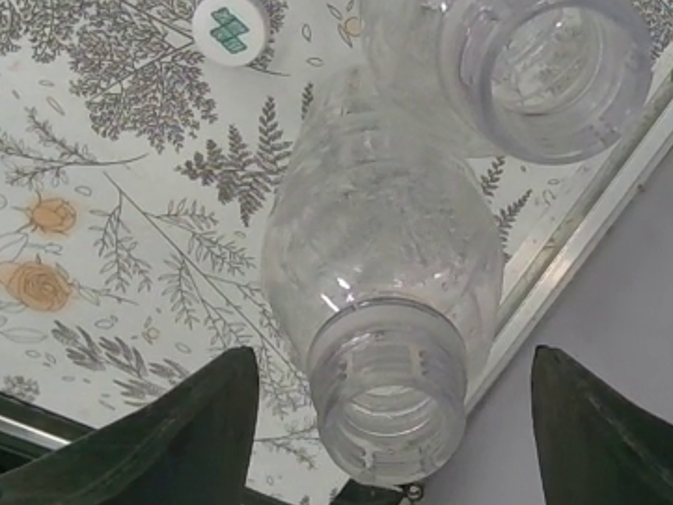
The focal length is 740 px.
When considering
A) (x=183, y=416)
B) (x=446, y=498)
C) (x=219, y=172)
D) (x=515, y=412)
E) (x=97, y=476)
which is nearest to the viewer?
(x=97, y=476)

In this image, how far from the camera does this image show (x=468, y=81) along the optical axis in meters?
0.112

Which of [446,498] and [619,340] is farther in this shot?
[446,498]

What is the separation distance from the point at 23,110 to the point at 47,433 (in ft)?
0.583

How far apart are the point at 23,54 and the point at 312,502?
0.275 meters

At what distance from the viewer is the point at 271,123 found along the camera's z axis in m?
0.321

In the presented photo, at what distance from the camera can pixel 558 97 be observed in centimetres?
11.0

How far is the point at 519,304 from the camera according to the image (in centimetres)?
38.0

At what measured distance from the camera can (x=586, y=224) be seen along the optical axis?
35.8cm

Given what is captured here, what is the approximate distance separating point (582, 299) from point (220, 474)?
0.297 m

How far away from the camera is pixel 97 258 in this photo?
354 mm

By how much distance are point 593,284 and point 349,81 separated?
0.167 m

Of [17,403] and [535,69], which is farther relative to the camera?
[17,403]

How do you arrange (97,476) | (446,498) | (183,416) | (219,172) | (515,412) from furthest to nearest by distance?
(446,498), (515,412), (219,172), (183,416), (97,476)

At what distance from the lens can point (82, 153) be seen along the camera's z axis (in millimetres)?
331

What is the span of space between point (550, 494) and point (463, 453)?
1.049 ft

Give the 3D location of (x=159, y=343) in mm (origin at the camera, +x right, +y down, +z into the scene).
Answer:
(-88, 46, 375)

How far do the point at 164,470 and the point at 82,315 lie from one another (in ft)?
0.968

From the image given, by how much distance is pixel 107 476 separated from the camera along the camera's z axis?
3.28 inches

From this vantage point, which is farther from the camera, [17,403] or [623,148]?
[17,403]

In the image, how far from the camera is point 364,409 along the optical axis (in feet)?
0.469

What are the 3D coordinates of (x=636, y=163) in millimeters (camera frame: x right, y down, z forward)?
(146, -43, 344)

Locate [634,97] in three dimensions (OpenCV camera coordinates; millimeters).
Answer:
(45, -24, 108)
